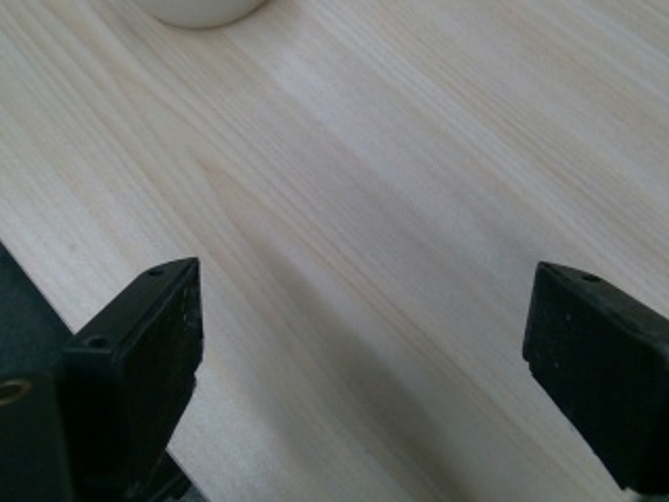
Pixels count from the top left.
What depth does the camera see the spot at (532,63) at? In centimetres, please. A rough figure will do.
16 cm

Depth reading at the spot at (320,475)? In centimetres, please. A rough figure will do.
13 cm

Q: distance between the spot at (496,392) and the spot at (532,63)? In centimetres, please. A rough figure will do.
11 cm

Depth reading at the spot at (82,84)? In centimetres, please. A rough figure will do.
16 cm

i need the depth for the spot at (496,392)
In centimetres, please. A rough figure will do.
13 cm

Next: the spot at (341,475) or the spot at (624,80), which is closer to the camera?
the spot at (341,475)

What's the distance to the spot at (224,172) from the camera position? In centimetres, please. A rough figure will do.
15 cm

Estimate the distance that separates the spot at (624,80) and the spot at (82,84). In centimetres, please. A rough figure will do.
19 cm

